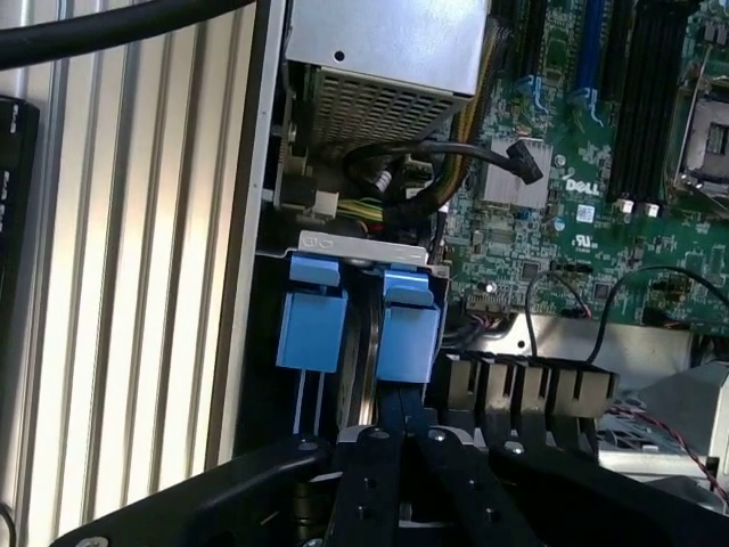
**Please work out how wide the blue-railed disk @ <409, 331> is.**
2.0 cm

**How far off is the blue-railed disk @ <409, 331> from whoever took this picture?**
15.9 cm

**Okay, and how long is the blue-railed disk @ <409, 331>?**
4.0 cm

